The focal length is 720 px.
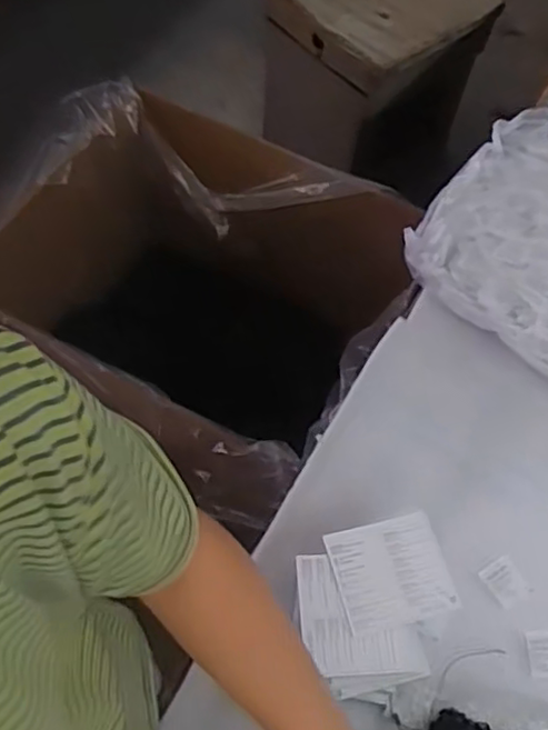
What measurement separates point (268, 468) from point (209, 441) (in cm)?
8.7

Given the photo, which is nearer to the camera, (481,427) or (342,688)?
(342,688)

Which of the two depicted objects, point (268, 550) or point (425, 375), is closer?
point (268, 550)

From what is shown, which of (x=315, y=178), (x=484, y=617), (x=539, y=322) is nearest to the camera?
(x=484, y=617)

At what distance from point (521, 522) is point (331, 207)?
660mm

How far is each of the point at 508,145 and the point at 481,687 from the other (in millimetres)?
663

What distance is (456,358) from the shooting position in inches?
33.02

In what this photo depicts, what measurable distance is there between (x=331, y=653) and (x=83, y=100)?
99.7 cm

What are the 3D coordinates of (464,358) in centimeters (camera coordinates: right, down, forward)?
(21.9, -0.8, 84.0)

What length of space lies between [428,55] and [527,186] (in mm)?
817

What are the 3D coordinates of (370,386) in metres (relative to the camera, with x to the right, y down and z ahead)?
(0.109, 0.024, 0.817)

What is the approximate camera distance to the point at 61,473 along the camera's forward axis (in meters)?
0.275

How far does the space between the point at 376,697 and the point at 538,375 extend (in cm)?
39.5

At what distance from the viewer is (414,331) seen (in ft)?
2.788

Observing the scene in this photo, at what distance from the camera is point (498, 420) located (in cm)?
81.3

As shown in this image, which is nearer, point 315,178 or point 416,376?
point 416,376

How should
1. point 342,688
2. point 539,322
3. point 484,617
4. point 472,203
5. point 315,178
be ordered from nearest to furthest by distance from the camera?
point 342,688 → point 484,617 → point 539,322 → point 472,203 → point 315,178

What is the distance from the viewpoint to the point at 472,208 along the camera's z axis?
893mm

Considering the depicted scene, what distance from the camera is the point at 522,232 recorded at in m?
0.838

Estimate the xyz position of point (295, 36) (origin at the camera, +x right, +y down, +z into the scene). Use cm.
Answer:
(5.2, -80.6, 175.2)

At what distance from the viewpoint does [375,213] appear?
1.239 meters

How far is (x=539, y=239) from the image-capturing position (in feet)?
2.708

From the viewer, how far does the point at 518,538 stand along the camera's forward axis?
0.751m
